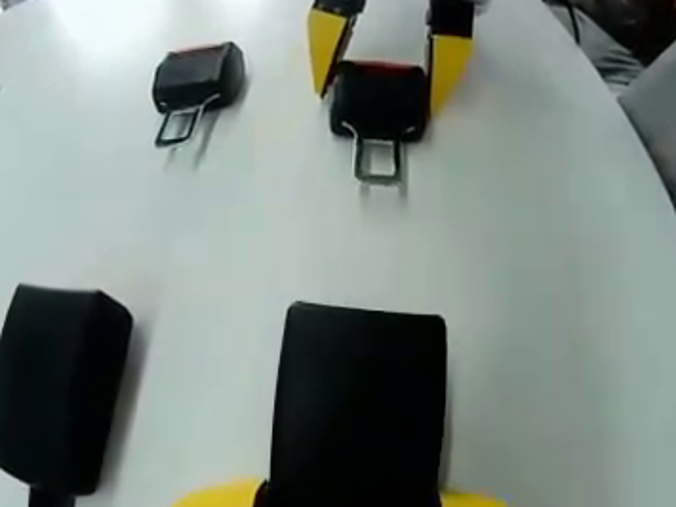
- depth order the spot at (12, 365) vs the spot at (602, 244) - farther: The spot at (602, 244).
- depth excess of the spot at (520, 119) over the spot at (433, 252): 0.052 meters.
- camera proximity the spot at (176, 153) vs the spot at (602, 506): The spot at (602, 506).
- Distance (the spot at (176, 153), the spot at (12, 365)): 0.133 meters.
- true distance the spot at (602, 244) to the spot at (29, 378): 0.255 meters.
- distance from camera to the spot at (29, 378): 0.106 meters.
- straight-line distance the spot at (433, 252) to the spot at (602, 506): 0.129 meters.
